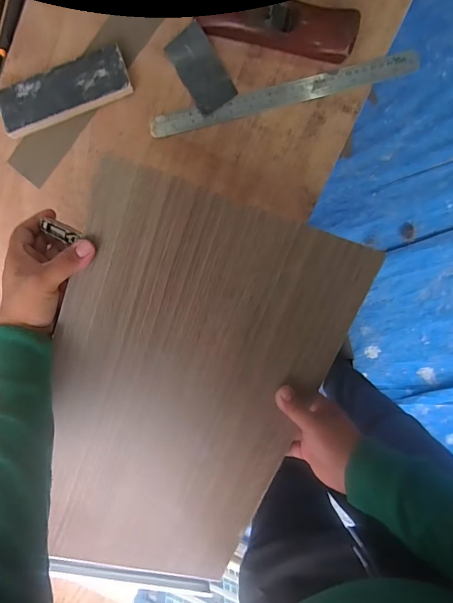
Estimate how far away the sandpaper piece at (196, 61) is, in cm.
49.3
